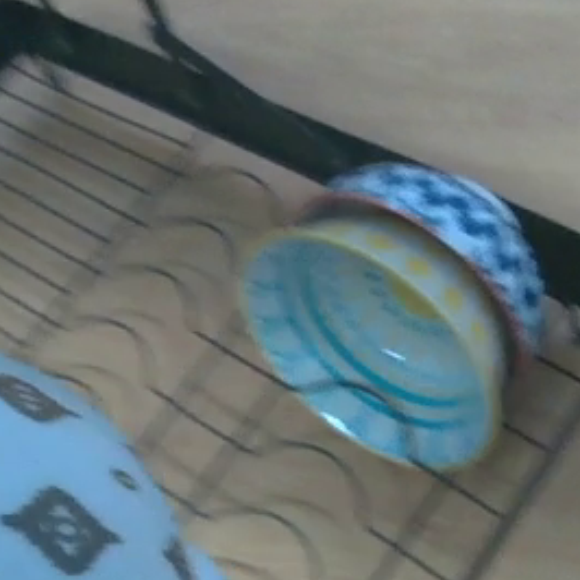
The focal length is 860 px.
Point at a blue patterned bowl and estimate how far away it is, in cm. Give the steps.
Pixel: (454, 210)
Edge pixels: (348, 173), (541, 309)
Apparent size = √((541 − 348)² + (309 − 173)²) = 236 px
Real size ≈ 9.0 cm
Distance from the camera = focal length × real size / apparent size = 860 × 9.0 / 236 = 32.8 cm
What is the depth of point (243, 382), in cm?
42.9
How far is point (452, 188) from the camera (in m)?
0.32
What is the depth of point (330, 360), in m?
0.40
